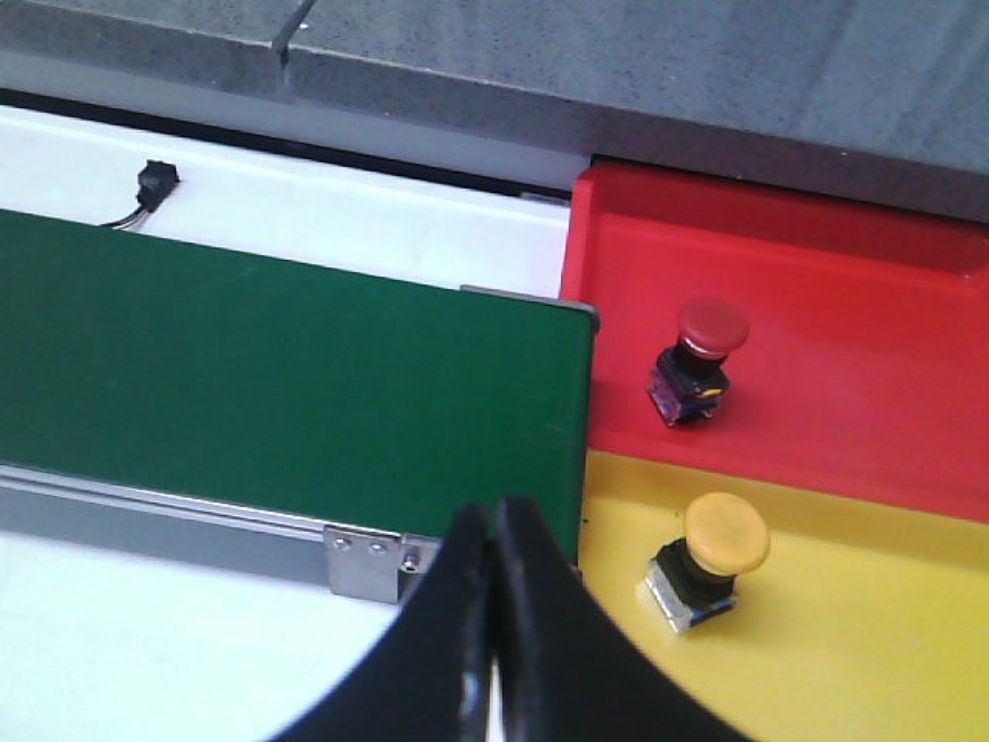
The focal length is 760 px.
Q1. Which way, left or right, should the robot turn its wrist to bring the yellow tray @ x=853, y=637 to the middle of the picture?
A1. right

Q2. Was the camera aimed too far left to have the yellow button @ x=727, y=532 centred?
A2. yes

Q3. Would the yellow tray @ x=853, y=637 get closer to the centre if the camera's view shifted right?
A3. yes

